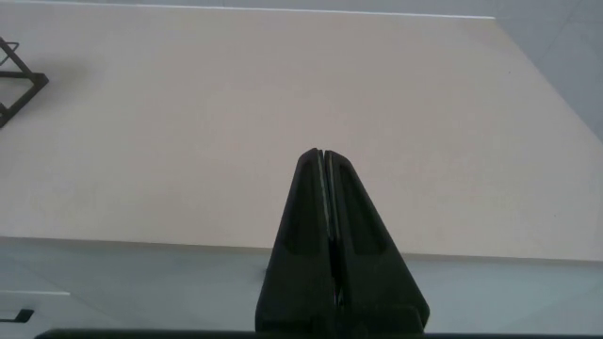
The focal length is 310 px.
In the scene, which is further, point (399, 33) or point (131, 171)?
point (399, 33)

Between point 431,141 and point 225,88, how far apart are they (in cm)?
30.7

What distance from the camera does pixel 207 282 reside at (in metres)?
0.406

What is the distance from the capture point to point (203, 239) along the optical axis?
0.322 metres

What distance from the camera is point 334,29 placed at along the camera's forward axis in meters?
0.600

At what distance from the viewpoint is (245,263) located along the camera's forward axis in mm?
356

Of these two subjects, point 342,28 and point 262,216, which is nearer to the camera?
point 262,216

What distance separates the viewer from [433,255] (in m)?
0.316

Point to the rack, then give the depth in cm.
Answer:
(19, 80), 46.3 cm

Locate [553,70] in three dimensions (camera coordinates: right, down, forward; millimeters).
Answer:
(559, -214, 676)

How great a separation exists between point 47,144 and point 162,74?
0.184 metres

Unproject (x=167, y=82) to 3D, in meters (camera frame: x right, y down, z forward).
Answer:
(-0.203, -0.130, 0.473)

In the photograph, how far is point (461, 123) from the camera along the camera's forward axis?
438 mm

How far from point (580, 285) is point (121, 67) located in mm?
695

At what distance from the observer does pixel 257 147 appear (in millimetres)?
397

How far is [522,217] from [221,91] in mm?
421

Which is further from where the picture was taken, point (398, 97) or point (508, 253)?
point (398, 97)

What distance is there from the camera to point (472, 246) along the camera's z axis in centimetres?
32.1
